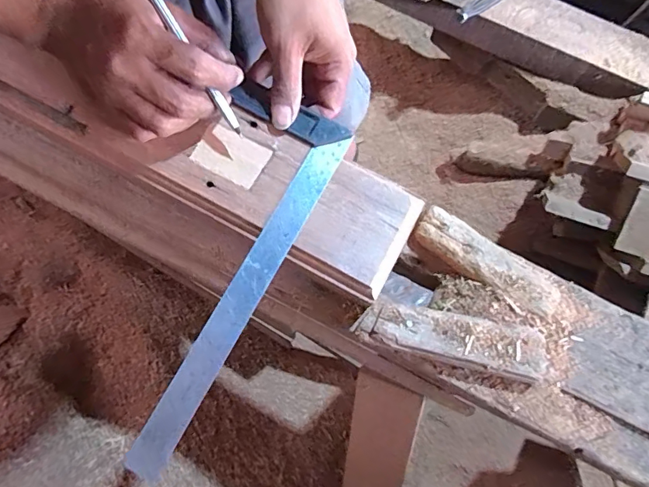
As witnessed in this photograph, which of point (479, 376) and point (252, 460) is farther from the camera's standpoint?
point (252, 460)

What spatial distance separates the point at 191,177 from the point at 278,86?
0.101 metres

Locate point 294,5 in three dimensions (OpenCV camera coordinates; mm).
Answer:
(-22, -176, 333)

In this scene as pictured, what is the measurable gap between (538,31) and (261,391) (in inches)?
37.44

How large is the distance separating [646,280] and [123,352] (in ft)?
3.073

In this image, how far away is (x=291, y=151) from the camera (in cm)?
37.2

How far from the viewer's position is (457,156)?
1.125m

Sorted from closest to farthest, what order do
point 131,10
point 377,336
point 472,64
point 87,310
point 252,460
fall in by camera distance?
point 131,10 < point 377,336 < point 252,460 < point 87,310 < point 472,64

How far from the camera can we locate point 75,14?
0.325 m

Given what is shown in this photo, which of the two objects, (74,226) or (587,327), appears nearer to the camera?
(587,327)

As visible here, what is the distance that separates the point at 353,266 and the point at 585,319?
8.36 inches

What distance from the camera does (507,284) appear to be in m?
0.377

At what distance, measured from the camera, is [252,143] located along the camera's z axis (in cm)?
37.4

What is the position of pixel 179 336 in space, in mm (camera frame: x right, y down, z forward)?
(-283, 182, 876)

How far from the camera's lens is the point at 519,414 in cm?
36.7

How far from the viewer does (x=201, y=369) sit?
32.6cm

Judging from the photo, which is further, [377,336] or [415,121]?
[415,121]

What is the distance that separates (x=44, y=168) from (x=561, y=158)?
93.8 centimetres

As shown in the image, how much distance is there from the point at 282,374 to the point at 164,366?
22.9 cm

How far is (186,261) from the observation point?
46.9cm

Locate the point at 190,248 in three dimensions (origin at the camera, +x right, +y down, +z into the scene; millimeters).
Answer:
(-123, 5, 411)

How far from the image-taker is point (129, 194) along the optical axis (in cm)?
41.5

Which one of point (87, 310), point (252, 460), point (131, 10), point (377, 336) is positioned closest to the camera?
point (131, 10)
